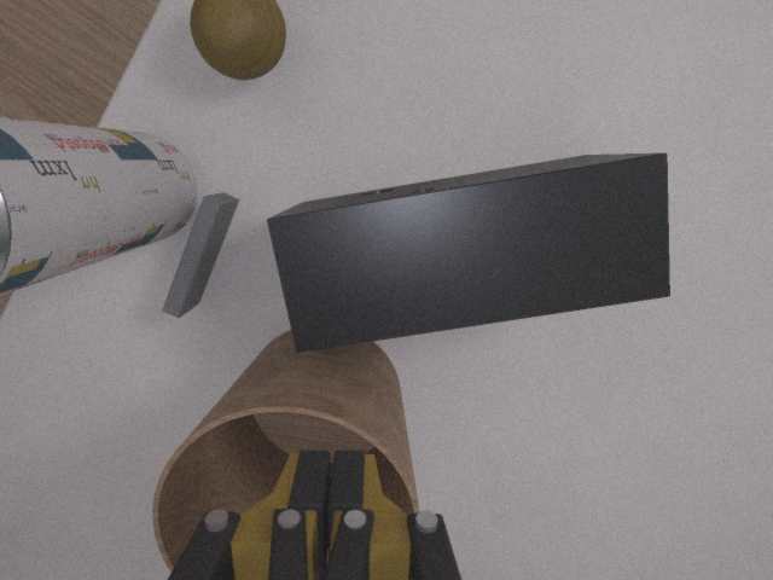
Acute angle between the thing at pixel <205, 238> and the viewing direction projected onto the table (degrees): 23°
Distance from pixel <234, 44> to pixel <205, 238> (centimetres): 8.4 cm
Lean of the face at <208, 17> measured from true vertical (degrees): 69°
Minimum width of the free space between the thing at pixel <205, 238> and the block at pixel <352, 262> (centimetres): 3.2 cm
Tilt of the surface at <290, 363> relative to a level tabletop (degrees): 87°
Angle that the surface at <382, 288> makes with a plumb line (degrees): 90°
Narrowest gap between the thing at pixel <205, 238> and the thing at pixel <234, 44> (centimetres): 5.3 cm
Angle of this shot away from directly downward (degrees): 15°
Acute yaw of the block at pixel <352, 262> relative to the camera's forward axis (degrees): 79°
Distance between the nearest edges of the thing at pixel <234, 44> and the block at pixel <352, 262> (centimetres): 5.8 cm
